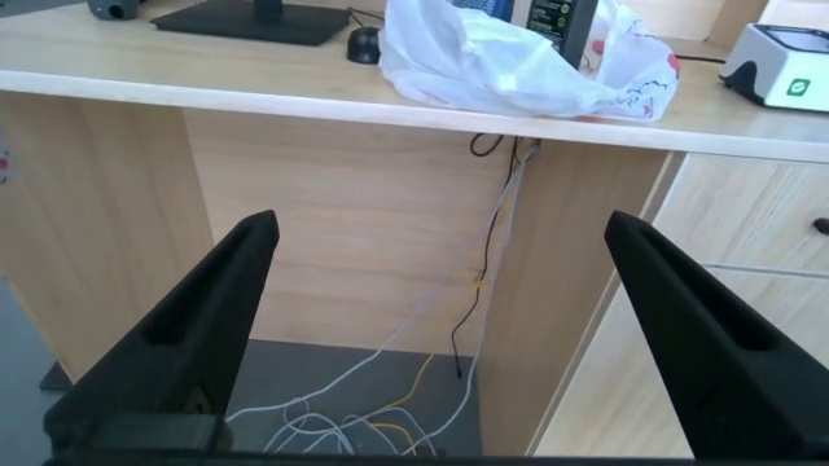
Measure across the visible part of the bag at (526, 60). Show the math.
Actual size: about 30.5 cm
Opposite edges: (381, 60), (676, 60)
Apparent size = 676 - 381 = 295 px
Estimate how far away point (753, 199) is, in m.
0.421
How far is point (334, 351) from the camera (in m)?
1.267
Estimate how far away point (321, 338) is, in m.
1.306
